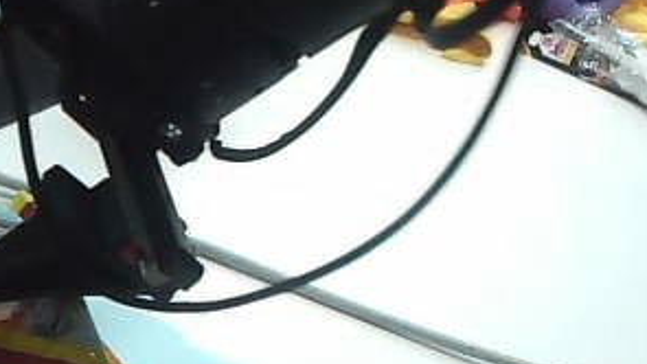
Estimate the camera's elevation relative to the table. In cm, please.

It's 33.4 cm up.

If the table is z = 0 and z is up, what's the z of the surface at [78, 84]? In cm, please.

Its height is 15.4 cm.

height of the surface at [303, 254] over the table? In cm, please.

It's 0.0 cm up.

